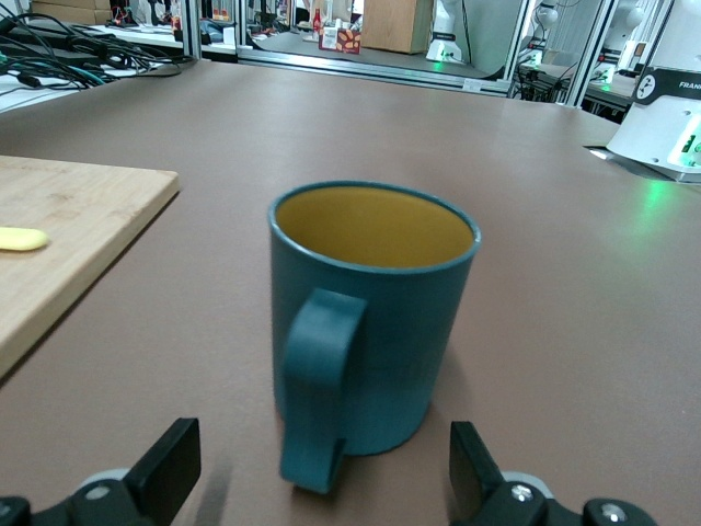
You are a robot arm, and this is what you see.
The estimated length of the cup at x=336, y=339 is 4.7 inches.
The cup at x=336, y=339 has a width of 2.8 inches.
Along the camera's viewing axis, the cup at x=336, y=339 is 4.8 inches out.
